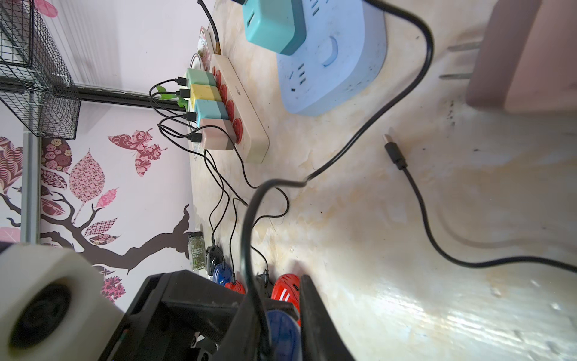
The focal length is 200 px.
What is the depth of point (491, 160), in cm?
10.5
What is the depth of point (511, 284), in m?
0.101
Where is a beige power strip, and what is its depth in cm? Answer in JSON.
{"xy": [251, 136], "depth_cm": 27.9}
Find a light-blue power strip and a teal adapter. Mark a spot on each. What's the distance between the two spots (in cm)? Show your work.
Light-blue power strip: at (335, 64), depth ≈ 14.9 cm
Teal adapter: at (275, 29), depth ≈ 15.8 cm
Offset across the image ≈ 5.4 cm
Depth offset = 15.8 - 14.9 = 0.9 cm
Straight-line distance = sqrt(offset across the image^2 + depth offset^2) = sqrt(5.4^2 + 0.9^2) = 5.5 cm
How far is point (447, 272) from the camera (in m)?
0.122
